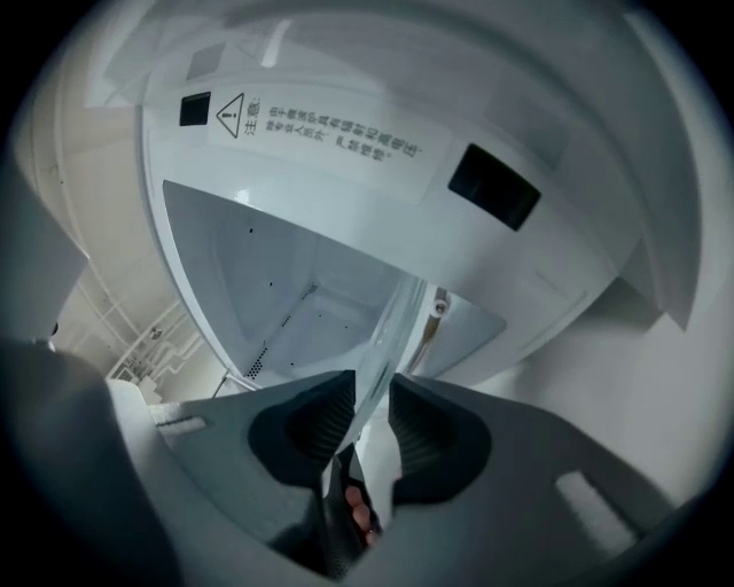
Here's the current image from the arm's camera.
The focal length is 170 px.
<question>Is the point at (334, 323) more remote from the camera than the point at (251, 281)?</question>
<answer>Yes</answer>
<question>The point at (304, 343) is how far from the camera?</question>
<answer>0.313 meters.</answer>
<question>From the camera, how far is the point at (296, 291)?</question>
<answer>That's 0.348 meters.</answer>
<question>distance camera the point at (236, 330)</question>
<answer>About 0.172 meters.</answer>
